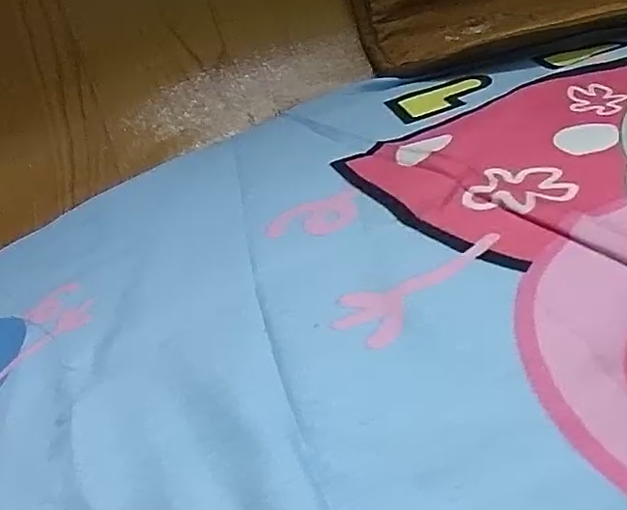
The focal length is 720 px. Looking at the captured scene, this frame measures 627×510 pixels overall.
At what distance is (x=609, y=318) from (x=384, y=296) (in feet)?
0.249

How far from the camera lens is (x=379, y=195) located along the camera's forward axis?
0.973 ft

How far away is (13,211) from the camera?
17.28 inches

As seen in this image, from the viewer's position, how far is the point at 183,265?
0.310m

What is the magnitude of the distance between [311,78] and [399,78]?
7.0 centimetres

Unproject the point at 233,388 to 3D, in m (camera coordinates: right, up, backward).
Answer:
(-0.026, -0.042, -0.229)

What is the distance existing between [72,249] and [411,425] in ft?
0.797

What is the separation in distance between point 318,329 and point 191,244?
10.6 cm

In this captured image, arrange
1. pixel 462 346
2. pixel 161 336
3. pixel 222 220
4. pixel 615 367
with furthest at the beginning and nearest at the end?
pixel 222 220 → pixel 161 336 → pixel 462 346 → pixel 615 367

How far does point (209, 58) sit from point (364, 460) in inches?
13.67

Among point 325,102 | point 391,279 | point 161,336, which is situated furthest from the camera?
point 325,102

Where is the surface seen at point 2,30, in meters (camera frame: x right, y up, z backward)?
(-0.206, 0.151, -0.422)

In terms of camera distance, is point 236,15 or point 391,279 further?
point 236,15

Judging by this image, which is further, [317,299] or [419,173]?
[419,173]

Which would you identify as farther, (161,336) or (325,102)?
(325,102)

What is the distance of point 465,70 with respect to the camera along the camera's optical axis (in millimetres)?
403

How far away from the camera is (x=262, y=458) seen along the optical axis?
0.199m

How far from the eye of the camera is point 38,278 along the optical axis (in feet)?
1.176

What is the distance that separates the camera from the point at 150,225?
35.9 centimetres

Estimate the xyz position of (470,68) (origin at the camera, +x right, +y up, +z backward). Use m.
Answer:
(0.085, 0.110, -0.401)

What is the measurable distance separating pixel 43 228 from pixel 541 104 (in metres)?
0.287

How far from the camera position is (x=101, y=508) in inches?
8.08

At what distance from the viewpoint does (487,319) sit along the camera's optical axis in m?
0.215
